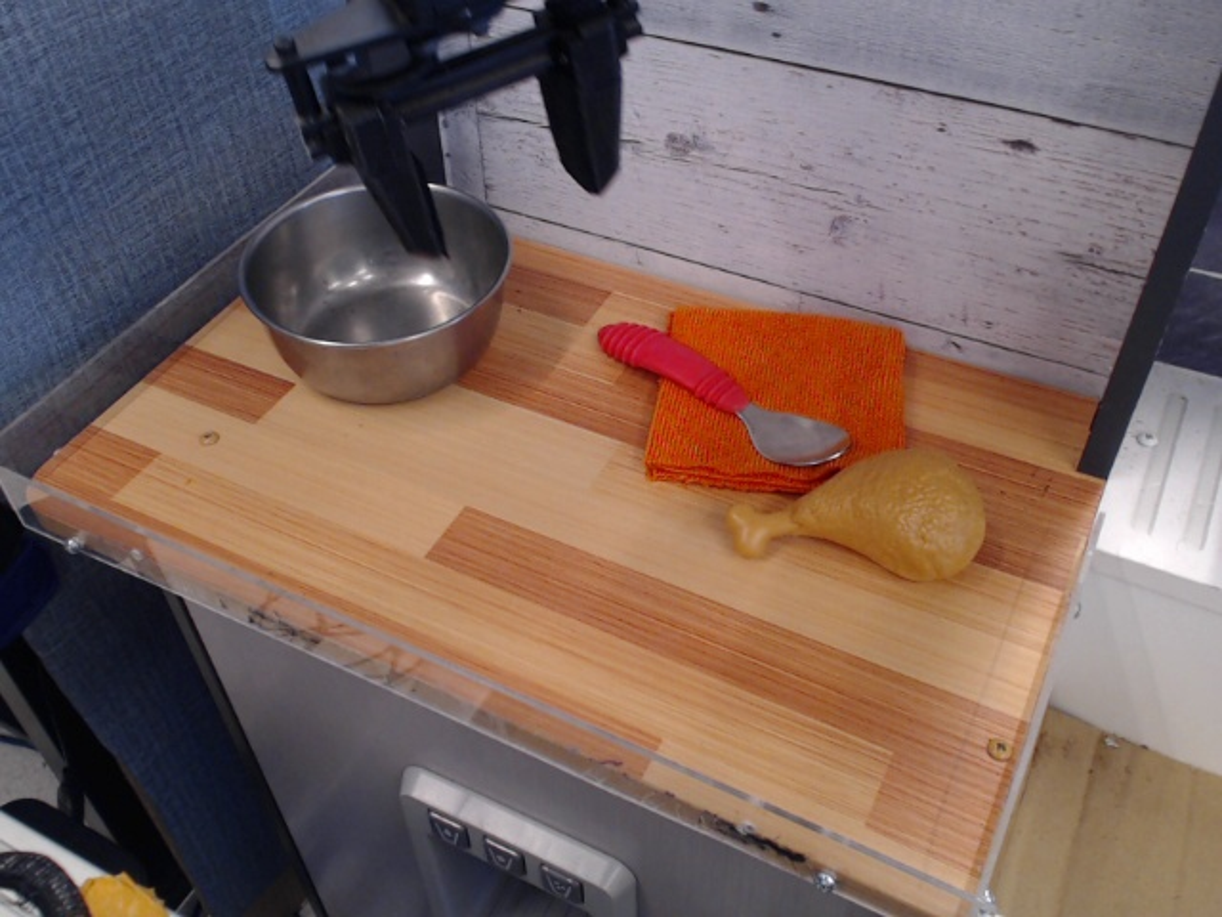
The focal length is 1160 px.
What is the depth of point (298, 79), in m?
0.300
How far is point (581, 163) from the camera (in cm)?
35.0
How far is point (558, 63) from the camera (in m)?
0.328
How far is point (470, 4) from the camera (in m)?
0.299
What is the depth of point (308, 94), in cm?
30.4
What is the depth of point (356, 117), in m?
0.301
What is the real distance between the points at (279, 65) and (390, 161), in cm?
3.6
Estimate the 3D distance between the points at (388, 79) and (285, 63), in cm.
3.1
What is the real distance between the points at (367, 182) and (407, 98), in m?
0.025
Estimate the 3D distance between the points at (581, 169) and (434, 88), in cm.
5.5
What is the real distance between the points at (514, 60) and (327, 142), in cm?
5.6
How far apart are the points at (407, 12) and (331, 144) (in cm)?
4.0
